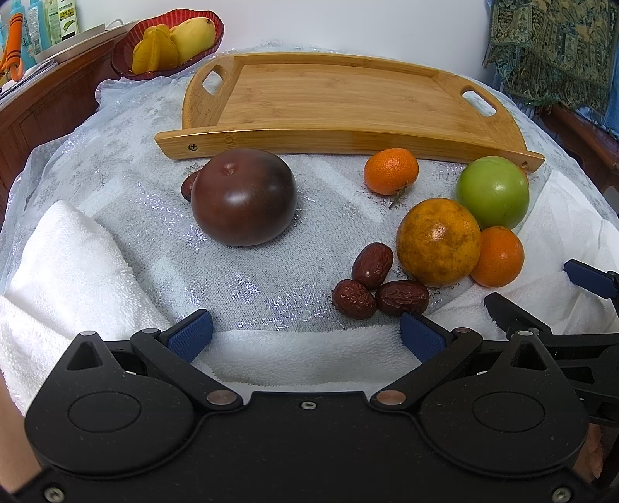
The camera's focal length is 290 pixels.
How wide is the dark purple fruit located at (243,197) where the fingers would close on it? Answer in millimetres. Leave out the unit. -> 64
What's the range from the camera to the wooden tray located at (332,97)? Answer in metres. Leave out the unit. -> 0.293
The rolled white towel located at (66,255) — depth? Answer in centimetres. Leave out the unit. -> 12.7
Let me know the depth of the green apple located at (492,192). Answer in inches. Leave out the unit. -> 6.5
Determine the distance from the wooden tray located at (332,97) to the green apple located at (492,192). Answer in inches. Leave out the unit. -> 8.1
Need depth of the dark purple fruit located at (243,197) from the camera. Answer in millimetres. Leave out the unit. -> 153
